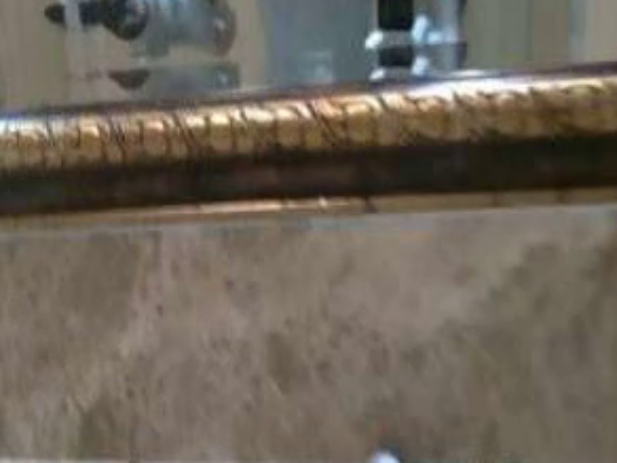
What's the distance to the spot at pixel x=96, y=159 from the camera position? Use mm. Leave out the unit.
391
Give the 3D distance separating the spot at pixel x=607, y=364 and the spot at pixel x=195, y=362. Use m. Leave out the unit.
0.232
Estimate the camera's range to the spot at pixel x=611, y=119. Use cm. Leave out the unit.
35.5
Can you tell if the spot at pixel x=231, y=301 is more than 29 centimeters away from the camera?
yep
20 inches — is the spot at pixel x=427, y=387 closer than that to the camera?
yep
